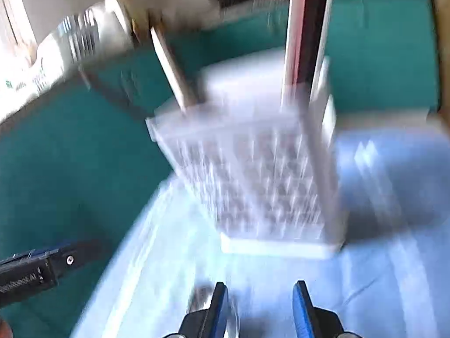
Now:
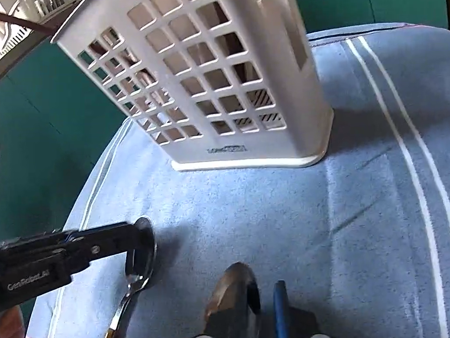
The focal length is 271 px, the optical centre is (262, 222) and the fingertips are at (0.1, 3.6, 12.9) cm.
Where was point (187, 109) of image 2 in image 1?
[252, 204]
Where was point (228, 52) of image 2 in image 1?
[296, 175]
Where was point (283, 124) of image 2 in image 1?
[319, 226]
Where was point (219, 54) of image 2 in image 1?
[289, 175]
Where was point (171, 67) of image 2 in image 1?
[248, 176]
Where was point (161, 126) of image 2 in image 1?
[224, 212]
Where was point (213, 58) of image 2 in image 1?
[283, 176]
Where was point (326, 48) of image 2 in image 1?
[344, 160]
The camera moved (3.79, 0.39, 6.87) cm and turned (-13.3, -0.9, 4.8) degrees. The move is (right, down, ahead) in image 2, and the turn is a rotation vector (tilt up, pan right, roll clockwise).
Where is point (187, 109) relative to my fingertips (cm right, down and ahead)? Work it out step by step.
Same point in image 1: (252, 204)
Lens distortion: too large to triangulate
Depth by eye ~ 15.5 cm
Right of the camera ~ -4.7 cm
Down from the camera ~ -7.1 cm
Offset = (right, down, depth) - fingertips = (-4.7, -7.1, 15.5) - (0.1, 3.6, 12.9) = (-4.8, -10.7, 2.6) cm
Would the fingertips close on that exact spot? no
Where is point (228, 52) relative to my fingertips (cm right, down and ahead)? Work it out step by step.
Same point in image 1: (296, 175)
Lens distortion: too large to triangulate
Depth by eye ~ 11.4 cm
Right of the camera ~ -1.6 cm
Down from the camera ~ -8.4 cm
Offset = (right, down, depth) - fingertips = (-1.6, -8.4, 11.4) - (0.1, 3.6, 12.9) = (-1.7, -12.0, -1.5) cm
Would the fingertips close on that exact spot? no
